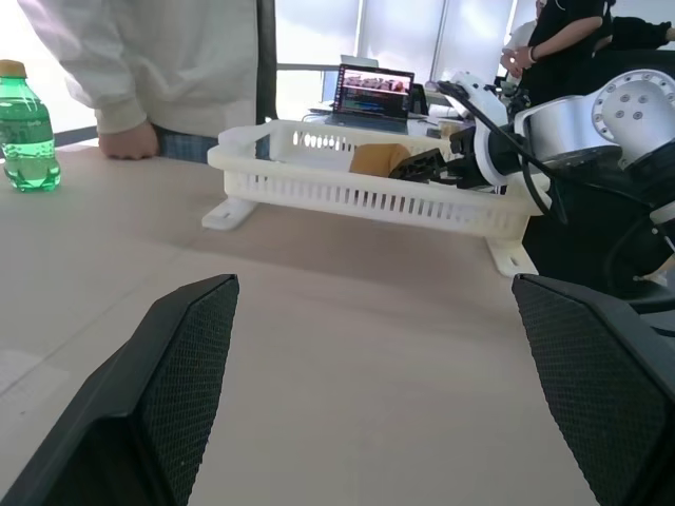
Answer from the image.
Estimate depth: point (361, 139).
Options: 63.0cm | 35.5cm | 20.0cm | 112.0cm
63.0cm
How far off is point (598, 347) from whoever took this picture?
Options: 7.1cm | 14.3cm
7.1cm
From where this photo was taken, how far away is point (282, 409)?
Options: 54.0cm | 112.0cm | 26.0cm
26.0cm
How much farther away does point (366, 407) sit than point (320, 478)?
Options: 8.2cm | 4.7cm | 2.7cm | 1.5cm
4.7cm
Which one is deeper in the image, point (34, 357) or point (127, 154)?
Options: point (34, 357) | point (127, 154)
point (127, 154)
